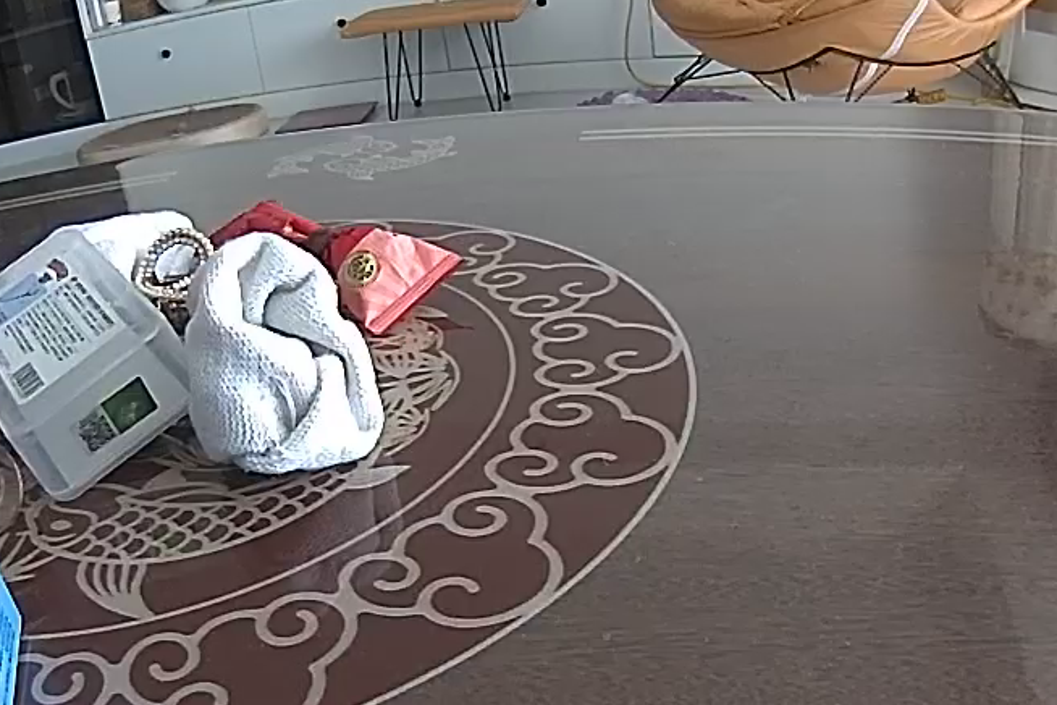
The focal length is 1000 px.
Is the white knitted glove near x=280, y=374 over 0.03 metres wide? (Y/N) Y
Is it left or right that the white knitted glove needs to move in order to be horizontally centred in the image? right
